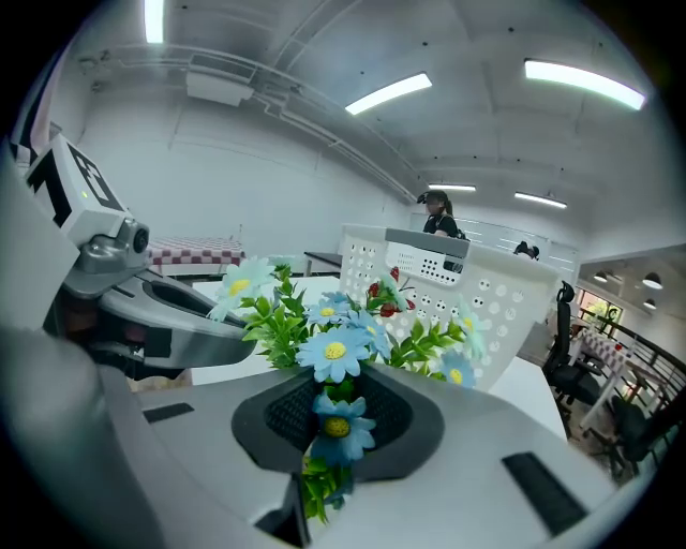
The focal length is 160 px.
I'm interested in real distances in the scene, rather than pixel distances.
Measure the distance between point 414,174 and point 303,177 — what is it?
3.53 m

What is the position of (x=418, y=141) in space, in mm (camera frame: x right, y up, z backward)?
(1807, 3319, -3005)

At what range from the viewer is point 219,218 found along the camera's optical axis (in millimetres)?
2173

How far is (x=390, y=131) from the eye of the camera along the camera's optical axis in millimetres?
2896

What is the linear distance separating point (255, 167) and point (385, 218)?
3.67 metres

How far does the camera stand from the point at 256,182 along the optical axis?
236.3cm

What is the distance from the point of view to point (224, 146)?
5.945 feet

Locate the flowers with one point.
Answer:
[334,349]

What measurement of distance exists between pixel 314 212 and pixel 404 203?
11.360 ft

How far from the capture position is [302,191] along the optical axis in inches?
115.52

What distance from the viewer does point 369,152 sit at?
335.3 cm

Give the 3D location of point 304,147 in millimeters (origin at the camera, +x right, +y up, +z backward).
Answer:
(-767, 2576, -2629)

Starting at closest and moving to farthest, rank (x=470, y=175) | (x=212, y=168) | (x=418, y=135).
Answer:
(x=212, y=168) → (x=418, y=135) → (x=470, y=175)

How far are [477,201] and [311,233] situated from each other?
492.1 cm

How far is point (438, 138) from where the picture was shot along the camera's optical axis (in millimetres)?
2688

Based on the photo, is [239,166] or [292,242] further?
[292,242]

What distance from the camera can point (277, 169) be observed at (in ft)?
8.18

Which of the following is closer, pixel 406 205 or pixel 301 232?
pixel 301 232
